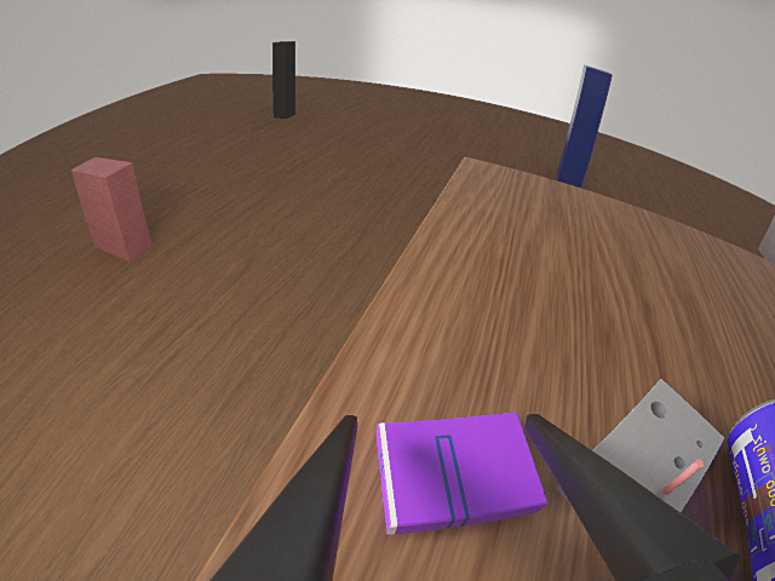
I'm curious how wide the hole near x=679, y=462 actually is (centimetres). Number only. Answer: 0.7
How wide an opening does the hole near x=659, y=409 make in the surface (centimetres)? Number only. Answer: 1.1
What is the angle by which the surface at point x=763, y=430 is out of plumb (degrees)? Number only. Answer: 34
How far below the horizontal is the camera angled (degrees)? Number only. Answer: 39
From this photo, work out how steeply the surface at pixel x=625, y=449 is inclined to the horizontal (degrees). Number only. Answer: 0
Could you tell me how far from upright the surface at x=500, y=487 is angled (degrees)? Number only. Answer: 90
